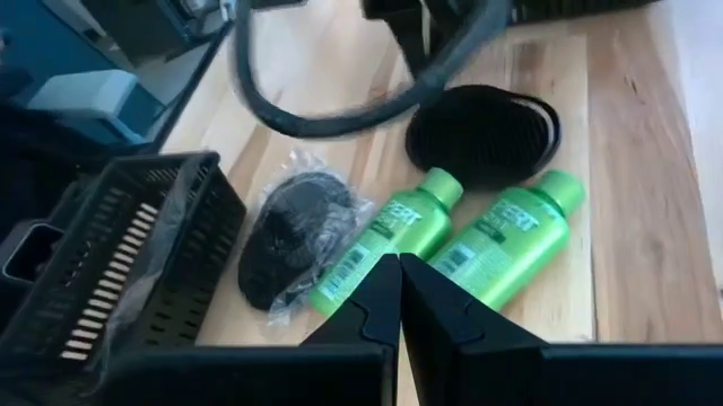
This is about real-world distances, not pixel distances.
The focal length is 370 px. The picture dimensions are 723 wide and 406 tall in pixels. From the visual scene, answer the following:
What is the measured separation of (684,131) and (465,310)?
7.39 inches

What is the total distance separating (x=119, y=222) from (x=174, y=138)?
4.47 inches

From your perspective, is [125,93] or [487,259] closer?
[487,259]

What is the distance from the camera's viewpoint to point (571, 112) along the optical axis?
0.210 meters

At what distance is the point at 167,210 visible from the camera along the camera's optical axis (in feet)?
0.628

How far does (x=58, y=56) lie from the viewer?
1.434 meters

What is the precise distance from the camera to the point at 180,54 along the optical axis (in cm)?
239.6

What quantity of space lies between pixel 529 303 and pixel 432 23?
0.497ft

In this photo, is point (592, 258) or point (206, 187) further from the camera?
point (206, 187)

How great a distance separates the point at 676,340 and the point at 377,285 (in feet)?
0.456

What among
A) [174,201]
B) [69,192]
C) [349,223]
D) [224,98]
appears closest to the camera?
[174,201]

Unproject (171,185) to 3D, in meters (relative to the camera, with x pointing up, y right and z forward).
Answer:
(0.013, -0.146, 0.270)

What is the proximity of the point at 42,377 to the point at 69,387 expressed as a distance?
0.024 meters

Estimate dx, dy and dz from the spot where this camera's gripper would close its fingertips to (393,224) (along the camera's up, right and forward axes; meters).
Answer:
(0.007, 0.002, 0.078)

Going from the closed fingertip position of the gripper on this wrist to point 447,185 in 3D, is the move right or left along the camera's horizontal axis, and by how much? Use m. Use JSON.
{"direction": "right", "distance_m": 0.032}

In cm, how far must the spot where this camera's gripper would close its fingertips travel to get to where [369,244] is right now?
7.8

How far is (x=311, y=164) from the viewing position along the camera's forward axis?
25.9cm

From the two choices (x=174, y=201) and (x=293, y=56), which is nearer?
(x=174, y=201)

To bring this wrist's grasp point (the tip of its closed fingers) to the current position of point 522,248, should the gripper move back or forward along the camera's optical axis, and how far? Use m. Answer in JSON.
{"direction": "forward", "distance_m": 0.051}

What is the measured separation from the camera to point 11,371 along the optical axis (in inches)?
8.26

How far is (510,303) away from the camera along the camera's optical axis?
0.563 feet

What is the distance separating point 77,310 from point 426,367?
270mm

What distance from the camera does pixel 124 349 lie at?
0.560 feet

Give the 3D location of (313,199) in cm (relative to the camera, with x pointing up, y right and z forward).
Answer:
(0.2, -3.5, 23.4)

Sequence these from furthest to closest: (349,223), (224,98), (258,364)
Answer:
1. (224,98)
2. (349,223)
3. (258,364)

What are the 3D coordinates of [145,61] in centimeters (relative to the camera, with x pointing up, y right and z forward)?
(97.2, -154.1, 250.2)

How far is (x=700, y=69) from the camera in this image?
194 millimetres
